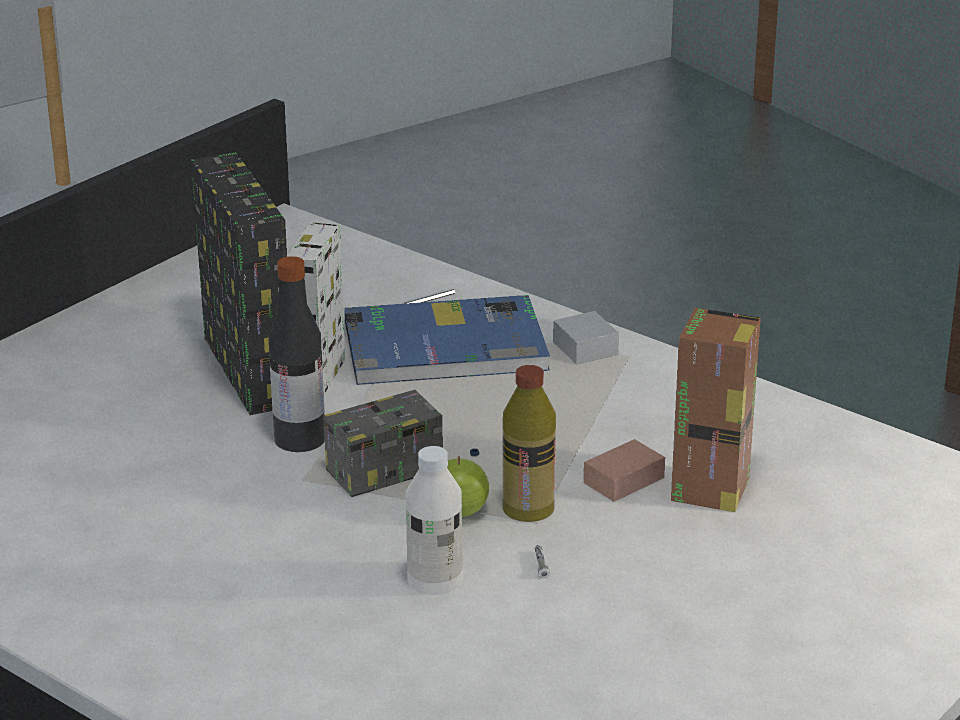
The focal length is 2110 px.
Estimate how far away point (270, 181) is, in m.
2.99
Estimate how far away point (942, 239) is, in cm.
493.0
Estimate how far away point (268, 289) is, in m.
2.44
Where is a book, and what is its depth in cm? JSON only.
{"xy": [444, 339], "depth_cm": 263.2}
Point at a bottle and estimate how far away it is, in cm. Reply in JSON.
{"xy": [296, 364], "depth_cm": 238.7}
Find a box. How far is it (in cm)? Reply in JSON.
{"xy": [238, 272], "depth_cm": 243.0}
